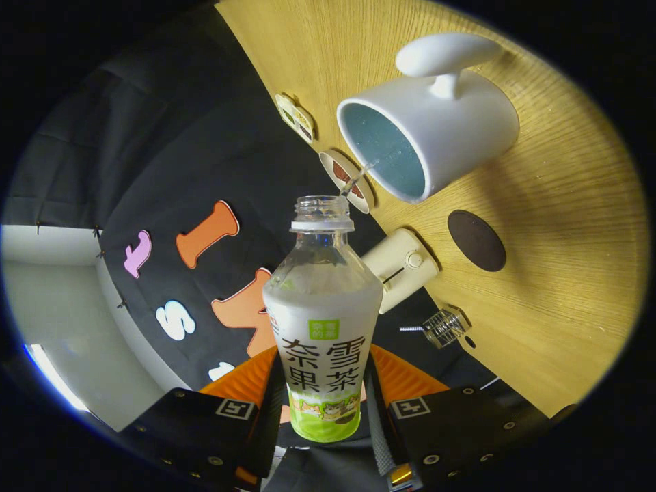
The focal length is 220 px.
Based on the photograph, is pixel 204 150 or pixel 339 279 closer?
pixel 339 279

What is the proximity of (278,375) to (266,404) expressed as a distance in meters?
0.031

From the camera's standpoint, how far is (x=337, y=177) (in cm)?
52.9

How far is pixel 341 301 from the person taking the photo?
86mm

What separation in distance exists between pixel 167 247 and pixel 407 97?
0.996m

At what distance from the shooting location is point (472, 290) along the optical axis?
33.7 cm

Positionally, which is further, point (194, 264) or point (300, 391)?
point (194, 264)

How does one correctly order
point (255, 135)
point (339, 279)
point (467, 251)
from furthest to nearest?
point (255, 135) > point (467, 251) > point (339, 279)

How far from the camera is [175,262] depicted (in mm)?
761

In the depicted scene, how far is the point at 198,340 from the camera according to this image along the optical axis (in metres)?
0.752

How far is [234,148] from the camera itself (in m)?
0.742

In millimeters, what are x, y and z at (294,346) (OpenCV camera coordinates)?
(-16, 54, 94)

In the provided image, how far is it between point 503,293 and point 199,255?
0.892 m

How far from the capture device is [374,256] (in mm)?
417

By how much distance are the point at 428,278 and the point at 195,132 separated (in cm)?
110.8

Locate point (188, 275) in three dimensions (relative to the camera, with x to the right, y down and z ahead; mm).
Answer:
(-548, 125, 750)

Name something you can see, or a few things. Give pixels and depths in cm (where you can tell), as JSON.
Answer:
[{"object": "wooden table", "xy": [565, 273]}, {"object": "white cup", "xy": [428, 126], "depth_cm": 8.6}, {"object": "clear uncapped bottle", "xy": [322, 328]}, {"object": "dark round coaster", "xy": [476, 240], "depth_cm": 24.3}]

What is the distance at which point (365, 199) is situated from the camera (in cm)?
46.4
